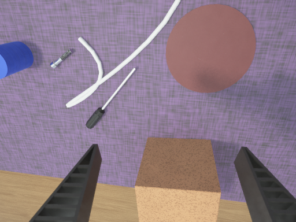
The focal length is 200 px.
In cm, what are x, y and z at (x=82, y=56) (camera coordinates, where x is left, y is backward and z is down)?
(8.9, -27.5, -7.5)

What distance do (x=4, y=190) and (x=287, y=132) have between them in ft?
7.068

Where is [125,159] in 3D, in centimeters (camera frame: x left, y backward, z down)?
(3.9, -34.9, 8.3)

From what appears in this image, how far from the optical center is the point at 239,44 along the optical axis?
235 millimetres

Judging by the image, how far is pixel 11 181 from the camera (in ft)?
5.492

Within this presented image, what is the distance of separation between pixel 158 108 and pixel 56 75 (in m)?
0.156

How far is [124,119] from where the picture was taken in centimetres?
31.2

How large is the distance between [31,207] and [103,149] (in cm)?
191.1

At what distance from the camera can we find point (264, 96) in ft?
0.860

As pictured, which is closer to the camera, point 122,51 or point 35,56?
point 122,51

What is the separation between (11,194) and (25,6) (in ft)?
6.604

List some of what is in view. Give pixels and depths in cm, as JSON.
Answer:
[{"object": "screwdriver", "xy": [101, 110], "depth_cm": 29.8}, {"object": "box", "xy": [177, 182], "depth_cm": 23.5}, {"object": "bolt", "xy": [61, 59], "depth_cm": 27.4}, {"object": "coaster", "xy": [210, 48], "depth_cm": 24.2}, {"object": "cylinder", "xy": [14, 58], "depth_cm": 25.5}]

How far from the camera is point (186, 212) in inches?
9.45

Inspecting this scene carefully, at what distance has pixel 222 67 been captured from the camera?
250 millimetres

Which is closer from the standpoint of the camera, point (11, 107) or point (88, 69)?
point (88, 69)

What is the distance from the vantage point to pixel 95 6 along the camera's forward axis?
0.800 ft

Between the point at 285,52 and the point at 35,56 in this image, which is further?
the point at 35,56

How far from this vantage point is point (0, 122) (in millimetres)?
354
